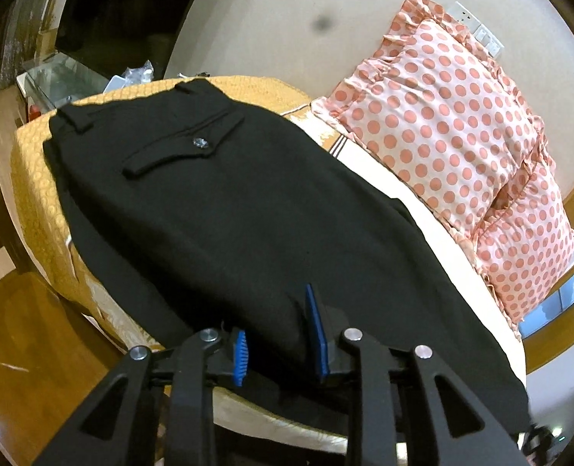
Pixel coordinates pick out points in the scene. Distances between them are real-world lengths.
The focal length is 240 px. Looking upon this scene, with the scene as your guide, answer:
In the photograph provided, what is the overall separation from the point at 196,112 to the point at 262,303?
170 mm

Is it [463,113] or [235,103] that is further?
[463,113]

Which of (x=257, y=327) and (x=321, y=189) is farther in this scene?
(x=321, y=189)

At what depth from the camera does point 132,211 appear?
0.092m

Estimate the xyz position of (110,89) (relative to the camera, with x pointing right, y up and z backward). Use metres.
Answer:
(-0.444, 0.368, -0.384)

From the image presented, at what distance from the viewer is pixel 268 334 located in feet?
0.300

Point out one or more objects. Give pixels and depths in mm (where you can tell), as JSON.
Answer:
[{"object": "yellow bed cover", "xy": [40, 197]}, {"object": "cluttered glass table", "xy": [70, 75]}, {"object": "black pants", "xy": [244, 220], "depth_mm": 135}]

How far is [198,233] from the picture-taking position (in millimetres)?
113

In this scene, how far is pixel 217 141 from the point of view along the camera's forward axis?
162mm

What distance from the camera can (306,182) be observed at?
0.187 meters

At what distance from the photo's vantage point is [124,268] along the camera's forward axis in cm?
9.2

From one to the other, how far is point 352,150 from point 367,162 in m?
0.035

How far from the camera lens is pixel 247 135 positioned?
0.191m

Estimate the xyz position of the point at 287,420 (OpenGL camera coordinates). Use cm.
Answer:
(0.1, -9.4, -9.1)

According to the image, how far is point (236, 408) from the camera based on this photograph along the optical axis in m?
0.092

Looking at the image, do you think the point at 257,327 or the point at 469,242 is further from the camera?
the point at 469,242

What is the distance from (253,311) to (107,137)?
0.137m

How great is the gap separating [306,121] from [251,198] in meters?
0.288
